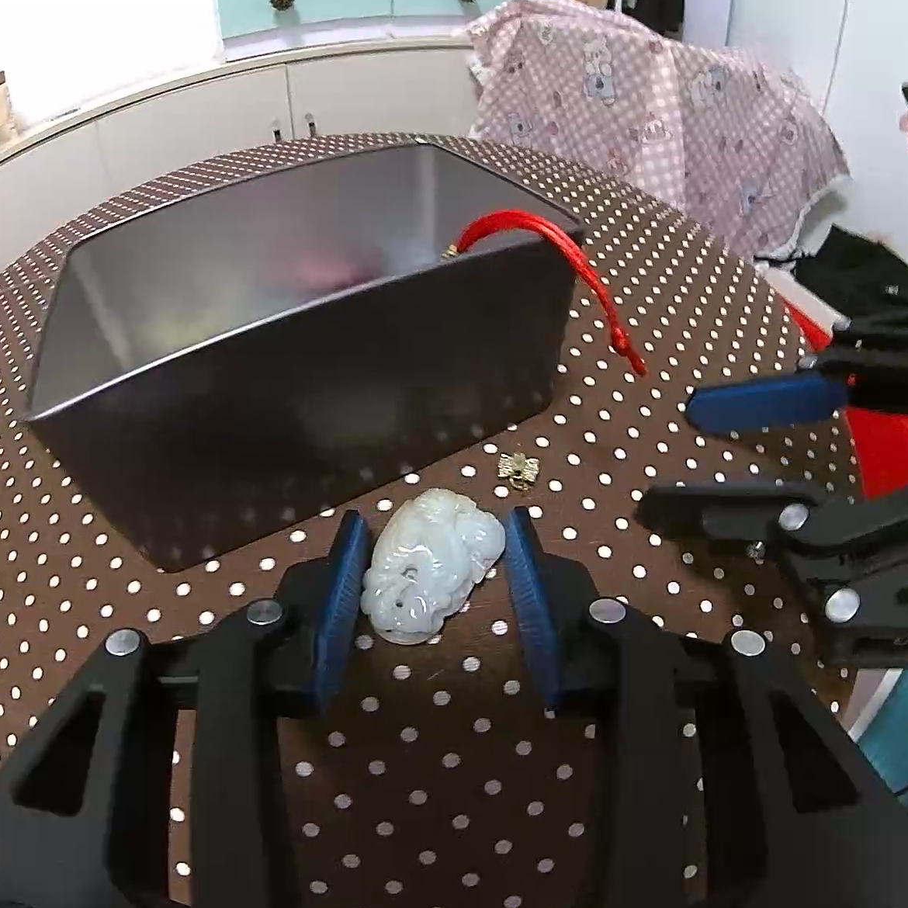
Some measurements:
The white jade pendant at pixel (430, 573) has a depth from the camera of 4.4 in.
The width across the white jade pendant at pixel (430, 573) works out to 1.1 in.
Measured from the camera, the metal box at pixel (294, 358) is 3.7 in away.
